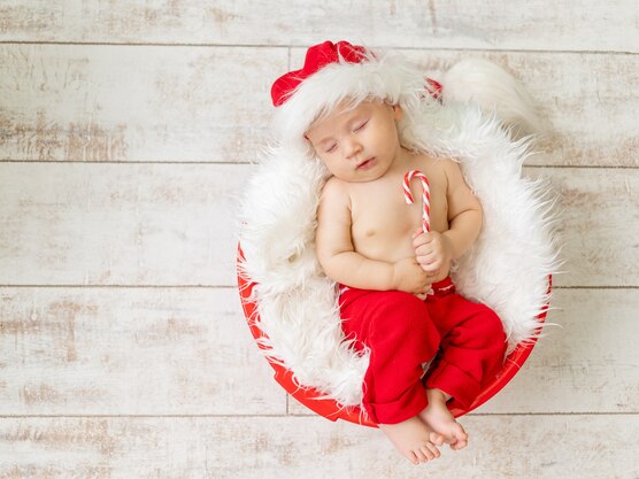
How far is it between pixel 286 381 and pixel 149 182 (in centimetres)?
46

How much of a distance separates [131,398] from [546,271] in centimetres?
74

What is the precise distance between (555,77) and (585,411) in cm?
62

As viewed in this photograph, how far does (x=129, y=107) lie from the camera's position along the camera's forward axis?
1322 millimetres

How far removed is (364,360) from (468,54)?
2.08 ft

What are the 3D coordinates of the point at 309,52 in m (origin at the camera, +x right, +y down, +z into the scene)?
(-0.01, -0.29, 1.09)

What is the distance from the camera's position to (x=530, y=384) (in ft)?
4.19

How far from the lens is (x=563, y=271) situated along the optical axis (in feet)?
4.19

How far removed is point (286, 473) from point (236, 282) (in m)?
0.35

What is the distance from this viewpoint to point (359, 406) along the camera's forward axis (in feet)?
3.60

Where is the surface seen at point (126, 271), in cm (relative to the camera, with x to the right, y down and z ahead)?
(-35, 6, 128)

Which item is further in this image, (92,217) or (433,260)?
(92,217)

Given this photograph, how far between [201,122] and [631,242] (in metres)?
0.83

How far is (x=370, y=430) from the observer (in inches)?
49.3

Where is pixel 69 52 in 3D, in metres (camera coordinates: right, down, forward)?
(-0.47, -0.35, 1.33)

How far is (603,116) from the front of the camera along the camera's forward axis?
4.47 ft

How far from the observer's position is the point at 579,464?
4.15 feet

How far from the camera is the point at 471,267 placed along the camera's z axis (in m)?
1.19

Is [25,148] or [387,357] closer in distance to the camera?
[387,357]

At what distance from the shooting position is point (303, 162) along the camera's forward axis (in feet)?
3.77

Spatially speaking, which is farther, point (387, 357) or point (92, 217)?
point (92, 217)
